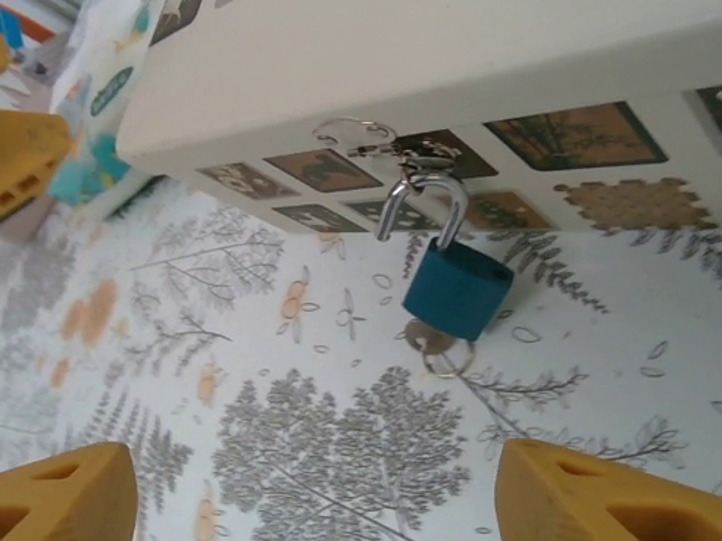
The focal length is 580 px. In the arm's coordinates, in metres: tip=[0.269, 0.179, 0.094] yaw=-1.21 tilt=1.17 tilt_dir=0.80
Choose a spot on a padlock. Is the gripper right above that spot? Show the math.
Padlock: pixel (460, 287)
Spot straight below the gripper: (550, 512)
Error right in the picture ≈ 0.000 m
Error up in the picture ≈ 0.053 m
Picture right, in the arm's axes = (cos(yaw), sin(yaw)) = (cos(-1.21), sin(-1.21)) = (0.353, -0.936)
Picture up, in the arm's axes = (-sin(yaw), cos(yaw)) = (0.936, 0.353)
Move = error right · picture right + error up · picture up = 0.000 · (0.353, -0.936) + 0.053 · (0.936, 0.353) = (0.050, 0.019) m
New position = tip + move = (0.269, 0.179) + (0.050, 0.019) = (0.319, 0.198) m
Length of the move = √(0.050² + 0.019²) = 0.053 m
Lined up (within 0.02 m)? 0.053 ≥ 0.02, so no
